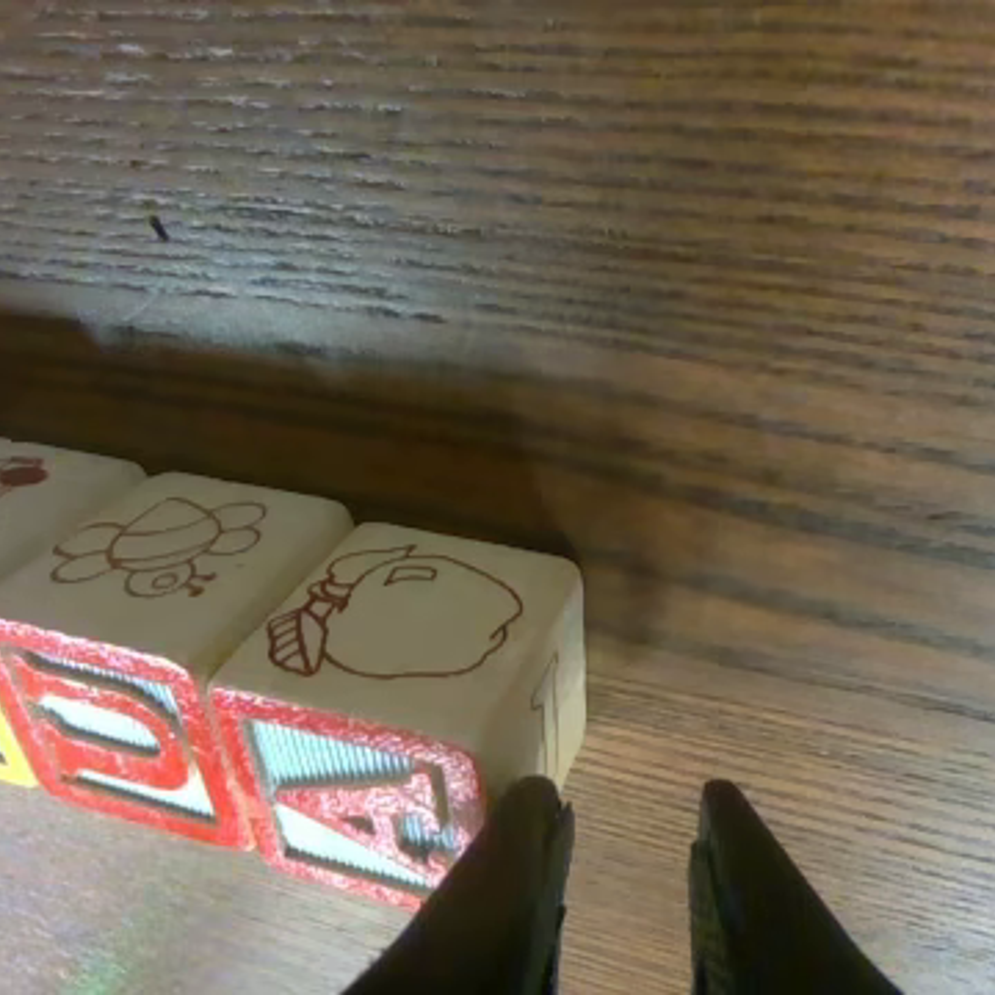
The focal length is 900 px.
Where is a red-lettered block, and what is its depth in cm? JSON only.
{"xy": [106, 631], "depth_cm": 9.3}
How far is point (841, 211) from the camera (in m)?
0.079
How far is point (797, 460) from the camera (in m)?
0.092
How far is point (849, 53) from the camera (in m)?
0.072
